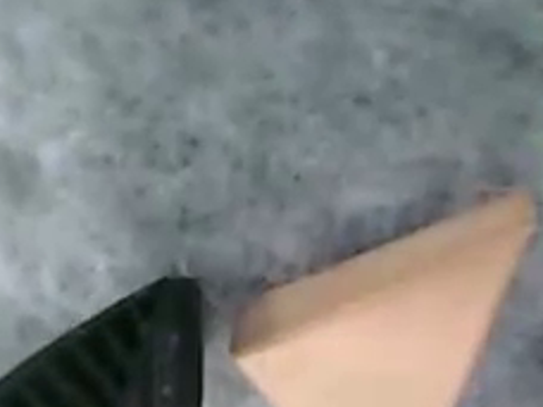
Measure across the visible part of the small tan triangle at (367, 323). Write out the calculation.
True size ≈ 2.1 cm
Edges: (284, 285), (469, 371)
Size in pixels = sqrt((469 - 284)^2 + (371 - 285)^2) = 204 px
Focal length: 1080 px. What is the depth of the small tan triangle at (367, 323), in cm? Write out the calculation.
Distance from the camera = focal length * true size / size in pixels = 1080 * 2.1 / 204 = 11.1 cm
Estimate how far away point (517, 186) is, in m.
0.107
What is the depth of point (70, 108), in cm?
10.5
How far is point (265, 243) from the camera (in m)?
0.112
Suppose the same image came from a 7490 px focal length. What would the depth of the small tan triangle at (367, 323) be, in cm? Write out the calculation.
Distance from the camera = focal length * true size / size in pixels = 7490 * 2.1 / 204 = 77.1 cm
